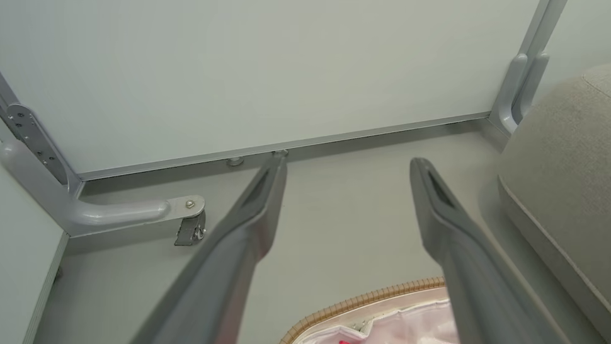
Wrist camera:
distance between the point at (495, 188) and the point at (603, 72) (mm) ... 336
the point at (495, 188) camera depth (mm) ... 660
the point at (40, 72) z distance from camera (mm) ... 475
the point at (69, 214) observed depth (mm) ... 502
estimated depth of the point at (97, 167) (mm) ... 617
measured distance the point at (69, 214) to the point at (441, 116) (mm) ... 757
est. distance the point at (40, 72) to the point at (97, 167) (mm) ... 200
